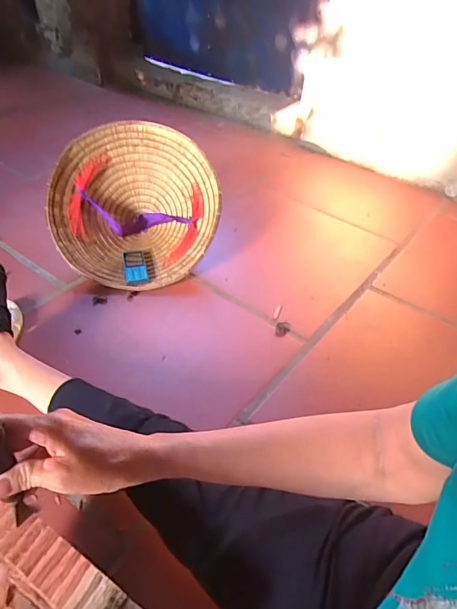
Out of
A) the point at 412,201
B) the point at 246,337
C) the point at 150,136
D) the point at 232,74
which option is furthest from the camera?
the point at 232,74

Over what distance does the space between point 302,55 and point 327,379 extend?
1436 millimetres

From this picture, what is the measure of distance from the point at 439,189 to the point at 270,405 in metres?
1.095

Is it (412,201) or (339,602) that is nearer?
(339,602)

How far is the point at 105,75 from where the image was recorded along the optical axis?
6.406 feet

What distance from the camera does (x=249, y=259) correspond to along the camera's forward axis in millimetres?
1162

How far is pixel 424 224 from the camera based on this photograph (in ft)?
4.326

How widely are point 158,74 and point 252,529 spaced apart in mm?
1936

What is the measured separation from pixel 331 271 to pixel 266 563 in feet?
2.586

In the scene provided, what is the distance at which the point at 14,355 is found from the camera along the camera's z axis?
743 mm

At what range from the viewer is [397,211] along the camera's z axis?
1.354 m

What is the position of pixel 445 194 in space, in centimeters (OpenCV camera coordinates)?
(72.6, -36.9, 149.5)

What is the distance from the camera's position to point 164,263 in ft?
3.477

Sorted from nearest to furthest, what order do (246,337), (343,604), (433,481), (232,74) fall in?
(433,481)
(343,604)
(246,337)
(232,74)

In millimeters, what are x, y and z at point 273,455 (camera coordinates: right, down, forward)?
(39, 131, 385)

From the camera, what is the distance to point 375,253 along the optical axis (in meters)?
1.231

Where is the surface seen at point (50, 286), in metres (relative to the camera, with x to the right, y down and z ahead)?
(-0.409, -0.042, 1.027)

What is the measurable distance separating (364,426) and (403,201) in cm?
117.5

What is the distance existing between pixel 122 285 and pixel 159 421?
0.464 metres

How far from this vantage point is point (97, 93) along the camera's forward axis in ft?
6.021

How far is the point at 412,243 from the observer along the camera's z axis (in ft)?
4.134

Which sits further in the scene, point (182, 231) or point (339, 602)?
point (182, 231)

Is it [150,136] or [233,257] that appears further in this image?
[233,257]
